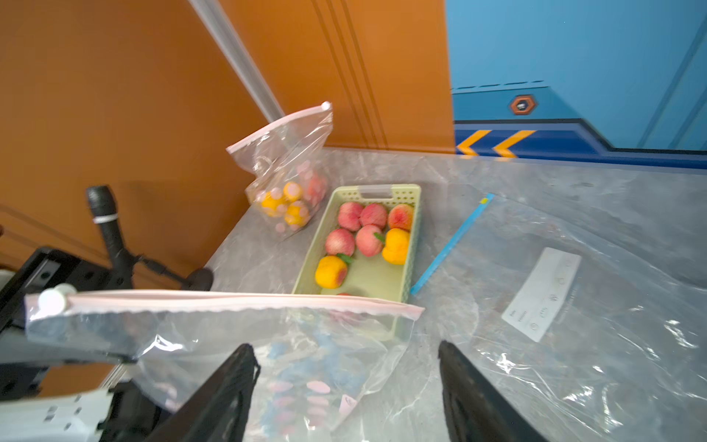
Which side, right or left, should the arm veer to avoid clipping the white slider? right
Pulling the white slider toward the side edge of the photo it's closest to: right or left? left
